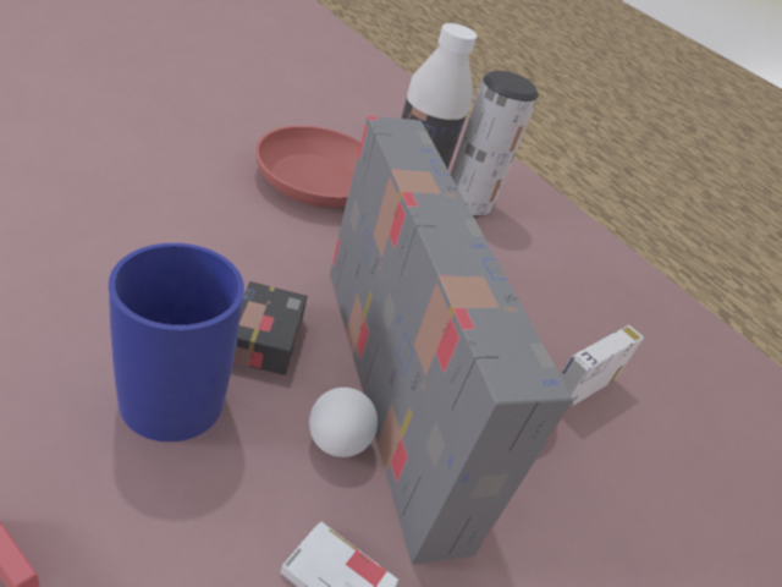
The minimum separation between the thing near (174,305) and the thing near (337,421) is 5 cm.
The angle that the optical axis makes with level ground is 40 degrees.
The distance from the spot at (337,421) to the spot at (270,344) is 8 cm.
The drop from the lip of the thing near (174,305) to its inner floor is 9 cm.
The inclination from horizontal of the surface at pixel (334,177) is 0 degrees.
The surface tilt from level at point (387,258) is 90 degrees.
